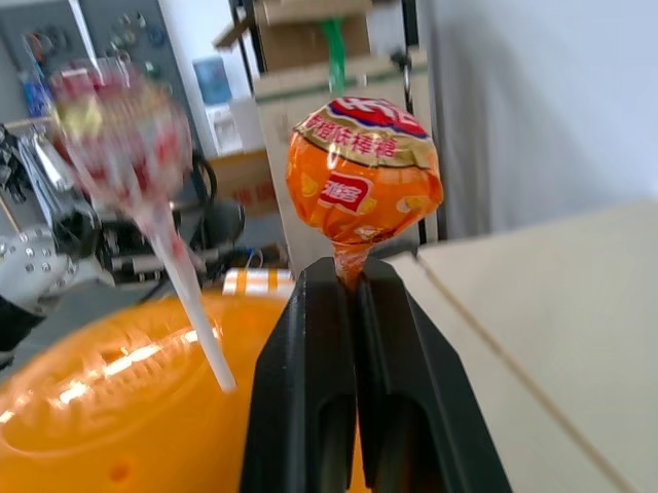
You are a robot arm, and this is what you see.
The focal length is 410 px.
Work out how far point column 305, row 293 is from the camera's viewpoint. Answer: 0.077 metres
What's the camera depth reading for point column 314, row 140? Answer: 0.078 metres
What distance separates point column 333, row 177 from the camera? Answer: 0.072 metres
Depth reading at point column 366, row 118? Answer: 0.081 metres
